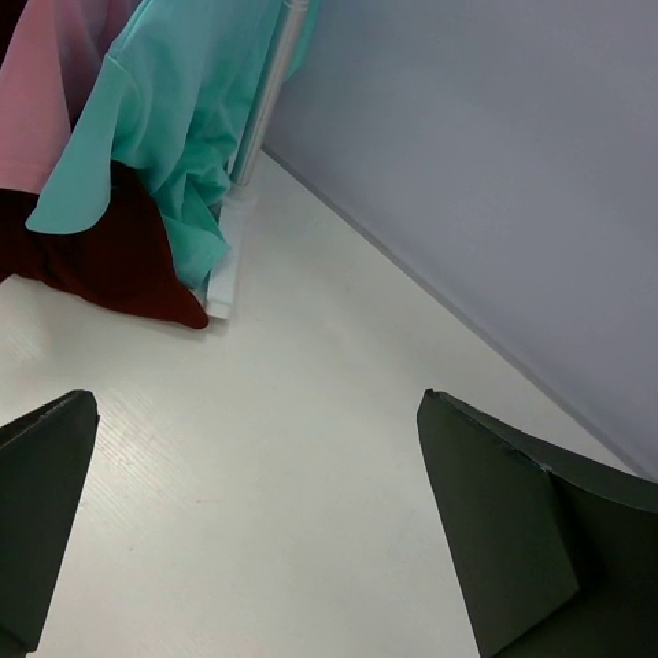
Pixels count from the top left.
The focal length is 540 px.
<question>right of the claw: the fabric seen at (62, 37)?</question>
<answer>No</answer>
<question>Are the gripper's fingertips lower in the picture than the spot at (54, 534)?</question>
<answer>No.</answer>
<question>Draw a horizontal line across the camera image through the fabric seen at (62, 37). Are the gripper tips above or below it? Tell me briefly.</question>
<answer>The gripper tips appear below the fabric seen at (62, 37) in the camera image.</answer>
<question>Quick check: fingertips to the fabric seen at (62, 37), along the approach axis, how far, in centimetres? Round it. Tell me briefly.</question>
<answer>The approach-axis offset between the TCP and the fabric seen at (62, 37) is 28 centimetres.</answer>
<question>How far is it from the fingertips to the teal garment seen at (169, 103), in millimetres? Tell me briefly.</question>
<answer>Measured at the fingertips, my distance to the teal garment seen at (169, 103) is 310 millimetres.</answer>
